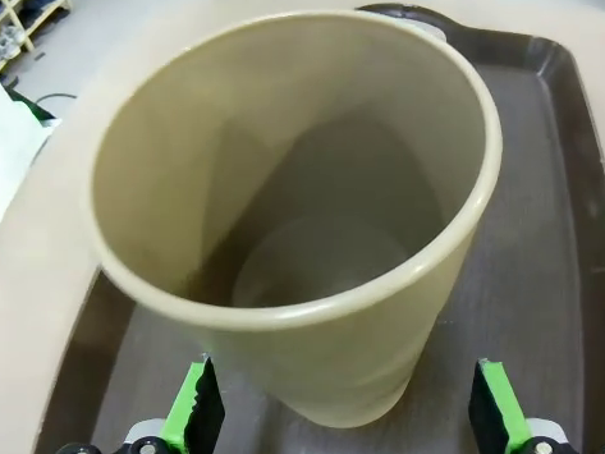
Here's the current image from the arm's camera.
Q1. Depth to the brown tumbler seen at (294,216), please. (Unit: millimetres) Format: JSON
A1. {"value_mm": 170}

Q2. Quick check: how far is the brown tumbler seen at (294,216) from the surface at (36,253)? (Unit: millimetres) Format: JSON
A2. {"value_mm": 242}

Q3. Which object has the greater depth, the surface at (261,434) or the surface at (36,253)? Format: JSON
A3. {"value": "surface at (36,253)"}

